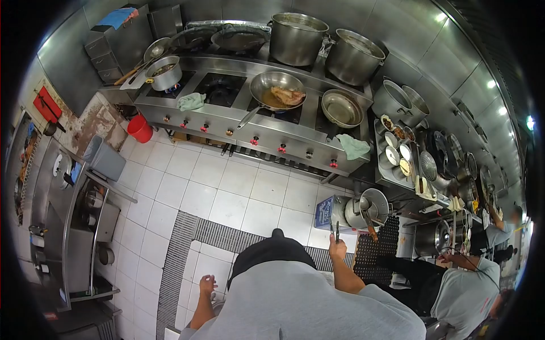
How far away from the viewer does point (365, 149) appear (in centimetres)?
90.5

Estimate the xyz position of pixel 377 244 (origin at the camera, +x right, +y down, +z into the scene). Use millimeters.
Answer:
(1133, 720, 1520)

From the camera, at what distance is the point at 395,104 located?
840mm

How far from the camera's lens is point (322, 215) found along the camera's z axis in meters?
1.387

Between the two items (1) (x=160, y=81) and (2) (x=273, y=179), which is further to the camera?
(2) (x=273, y=179)

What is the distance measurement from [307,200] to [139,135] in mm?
1907

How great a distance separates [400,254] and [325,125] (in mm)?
1752

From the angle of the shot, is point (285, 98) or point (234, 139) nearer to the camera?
point (285, 98)

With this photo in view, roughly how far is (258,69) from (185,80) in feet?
1.776

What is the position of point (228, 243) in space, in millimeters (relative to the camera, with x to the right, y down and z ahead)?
(-377, 582, 1423)

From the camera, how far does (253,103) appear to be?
94.3 cm

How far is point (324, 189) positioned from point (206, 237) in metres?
1.207

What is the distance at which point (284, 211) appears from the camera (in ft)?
5.073

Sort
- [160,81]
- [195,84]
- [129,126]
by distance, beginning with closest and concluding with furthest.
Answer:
[160,81] < [195,84] < [129,126]

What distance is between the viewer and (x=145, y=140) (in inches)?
61.36

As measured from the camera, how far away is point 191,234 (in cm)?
139.8

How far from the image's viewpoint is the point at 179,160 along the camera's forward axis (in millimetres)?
1606

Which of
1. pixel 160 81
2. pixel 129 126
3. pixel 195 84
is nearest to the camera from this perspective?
pixel 160 81

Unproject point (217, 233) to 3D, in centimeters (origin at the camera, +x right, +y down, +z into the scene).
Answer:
(-47.8, 49.3, 144.3)

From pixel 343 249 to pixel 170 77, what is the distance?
139.0 centimetres

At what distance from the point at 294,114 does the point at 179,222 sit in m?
1.337

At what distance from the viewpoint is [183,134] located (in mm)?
1475

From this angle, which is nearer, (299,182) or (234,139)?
(234,139)
